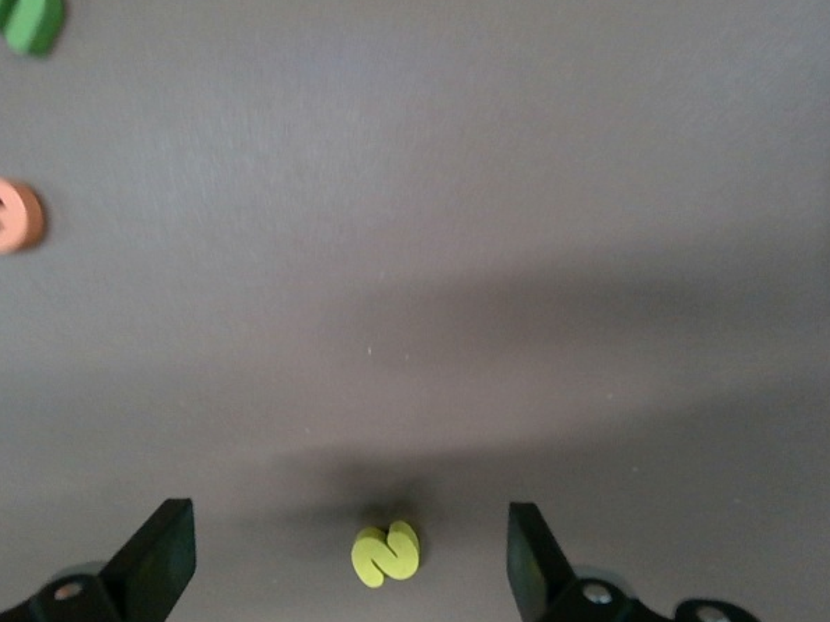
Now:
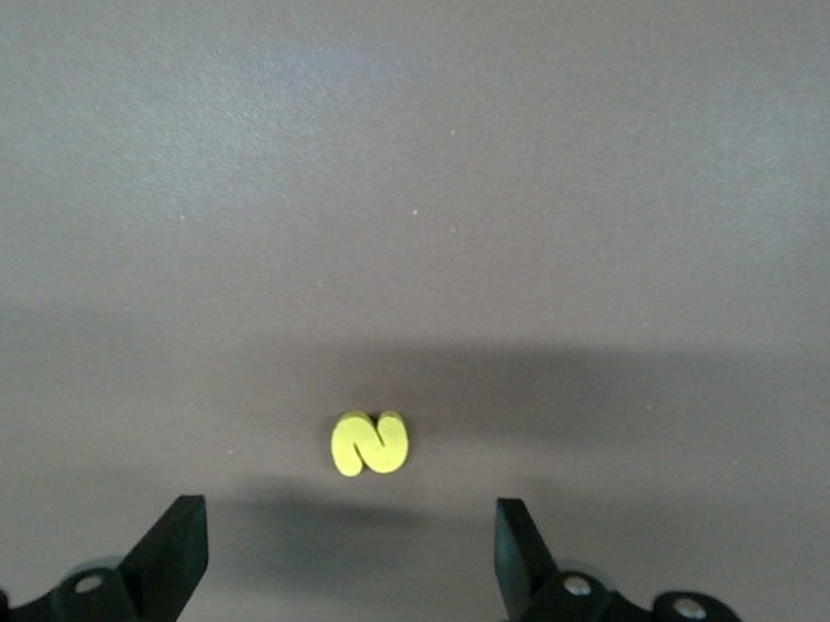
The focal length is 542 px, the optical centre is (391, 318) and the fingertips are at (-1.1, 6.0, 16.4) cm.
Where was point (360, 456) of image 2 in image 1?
[379, 569]
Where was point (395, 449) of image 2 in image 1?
[408, 558]
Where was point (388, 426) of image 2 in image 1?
[396, 540]
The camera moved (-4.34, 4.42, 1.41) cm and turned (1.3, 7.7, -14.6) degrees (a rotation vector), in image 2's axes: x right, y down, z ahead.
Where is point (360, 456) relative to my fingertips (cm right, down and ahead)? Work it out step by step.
In image 1: (379, 569)
Lens distortion: small
With the camera's turn undone = (379, 569) rotated by (-1.3, -7.7, 14.6) degrees = (239, 568)
Disparity in x = 239 - 360 = -121 px
Pixels from centre = 239 - 391 = -152 px
Depth = (focal length × move right - pixels from centre × move ahead) / disparity = (542 × (-4.34) - (-152) × 1.41) / (-121) = (-2352.28 - (-214.32)) / (-121) = -2137.96 / (-121) = 17.7 cm
Right of the camera = (x - centre x) × depth / focal length = (360 - 391) × 17.7 / 542 = -1.0 cm
Down from the camera = (y - centre y) × depth / focal length = (456 - 318) × 17.7 / 542 = 4.5 cm
From the fingertips = (right, down, depth) - fingertips = (-1.0, 4.5, 17.7) - (-1.1, 6.0, 16.4) = (0.1, -1.5, 1.3) cm
Between the fingers? maybe
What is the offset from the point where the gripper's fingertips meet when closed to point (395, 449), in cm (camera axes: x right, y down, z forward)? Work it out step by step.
In image 1: (408, 558)
Lens distortion: small
With the camera's turn undone = (408, 558) rotated by (-1.3, -7.7, 14.6) degrees = (271, 563)
Disparity in x = 271 - 395 = -124 px
Pixels from centre = 271 - 391 = -120 px
Depth = (focal length × move right - pixels from centre × move ahead) / disparity = (542 × (-4.34) - (-120) × 1.41) / (-124) = (-2352.28 - (-169.2)) / (-124) = -2183.08 / (-124) = 17.6 cm
Right of the camera = (x - centre x) × depth / focal length = (395 - 391) × 17.6 / 542 = 0.1 cm
Down from the camera = (y - centre y) × depth / focal length = (449 - 318) × 17.6 / 542 = 4.3 cm
From the fingertips = (right, down, depth) - fingertips = (0.1, 4.3, 17.6) - (-1.1, 6.0, 16.4) = (1.2, -1.7, 1.2) cm
Between the fingers? maybe
